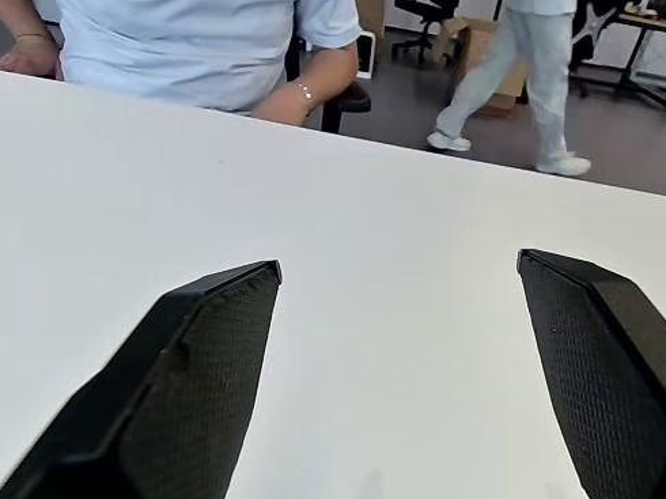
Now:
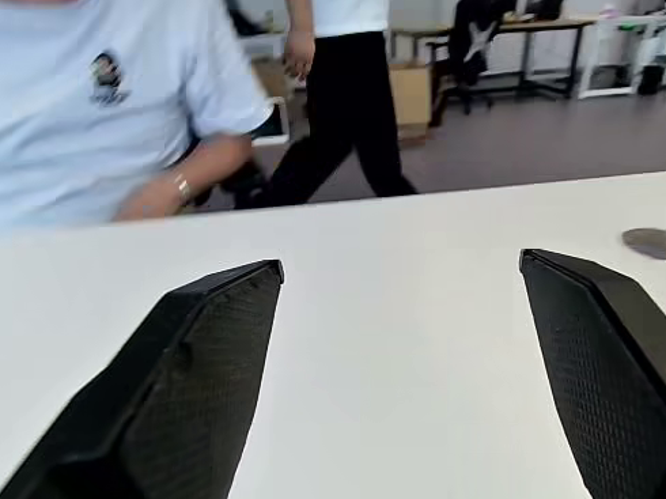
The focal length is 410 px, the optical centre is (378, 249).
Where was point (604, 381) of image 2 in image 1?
on the gripper
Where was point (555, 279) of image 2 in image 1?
on the gripper
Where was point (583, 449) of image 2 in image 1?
on the gripper
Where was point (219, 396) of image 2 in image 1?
on the gripper
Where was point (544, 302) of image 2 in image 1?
on the gripper
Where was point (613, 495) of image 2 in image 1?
on the gripper
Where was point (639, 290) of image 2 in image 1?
on the gripper
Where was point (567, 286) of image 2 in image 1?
on the gripper
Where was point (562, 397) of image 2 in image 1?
on the gripper
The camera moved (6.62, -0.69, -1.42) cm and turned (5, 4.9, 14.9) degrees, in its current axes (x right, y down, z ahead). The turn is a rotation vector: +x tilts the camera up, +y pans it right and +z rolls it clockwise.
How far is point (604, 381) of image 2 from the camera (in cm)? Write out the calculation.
In image 1: it moves with the camera, so can't triangulate
Depth ≈ 6.3 cm
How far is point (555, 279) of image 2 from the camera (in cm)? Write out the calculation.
In image 1: it moves with the camera, so can't triangulate
Depth ≈ 8.1 cm
